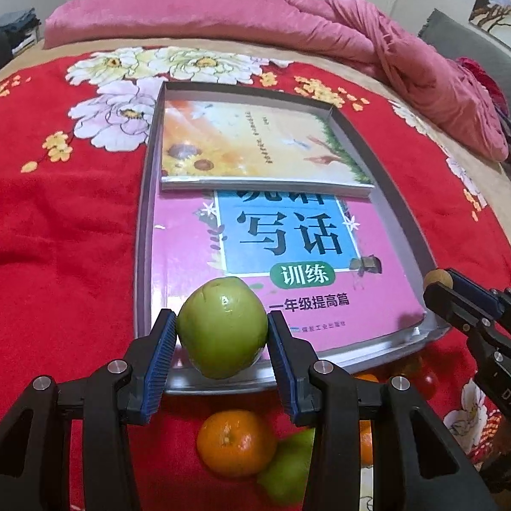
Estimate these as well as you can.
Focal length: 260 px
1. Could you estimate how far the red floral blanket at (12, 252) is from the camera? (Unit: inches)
6.2 inches
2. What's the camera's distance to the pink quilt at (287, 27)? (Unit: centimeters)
46.7 centimeters
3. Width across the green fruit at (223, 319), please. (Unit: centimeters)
3.6 centimeters
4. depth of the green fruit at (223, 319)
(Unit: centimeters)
9.8 centimeters
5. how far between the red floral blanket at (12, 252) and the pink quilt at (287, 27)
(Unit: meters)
0.712 meters
